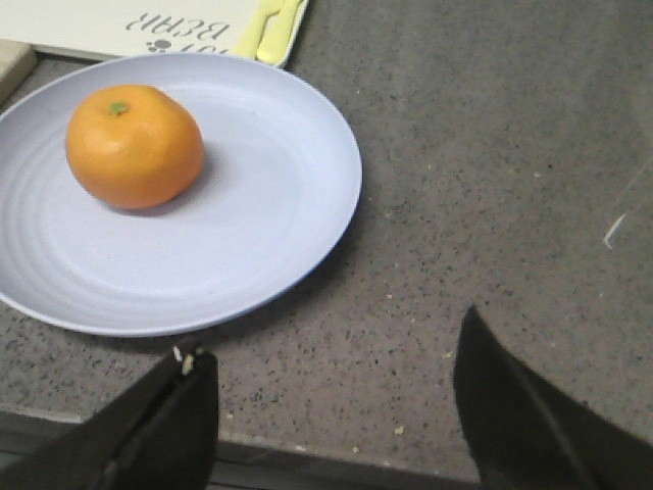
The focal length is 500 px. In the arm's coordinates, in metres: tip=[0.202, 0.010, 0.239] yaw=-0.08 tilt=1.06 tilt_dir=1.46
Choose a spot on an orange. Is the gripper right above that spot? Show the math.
Orange: pixel (135, 148)
Spot straight below the gripper: below the picture
Offset right in the picture ≈ -0.101 m
Offset up in the picture ≈ 0.158 m
Picture right, in the arm's axes = (cos(yaw), sin(yaw)) = (cos(-0.08), sin(-0.08)) = (0.997, -0.080)
Picture up, in the arm's axes = (-sin(yaw), cos(yaw)) = (0.080, 0.997)
Move = offset right × picture right + offset up × picture up = -0.101 × (0.997, -0.080) + 0.158 × (0.080, 0.997) = (-0.088, 0.166) m
Goal = tip + move = (0.202, 0.010) + (-0.088, 0.166) = (0.114, 0.176) m
Distance to move = √((-0.088)² + 0.166²) = 0.188 m
Lined up (within 0.02 m)? 0.188 ≥ 0.02, so no
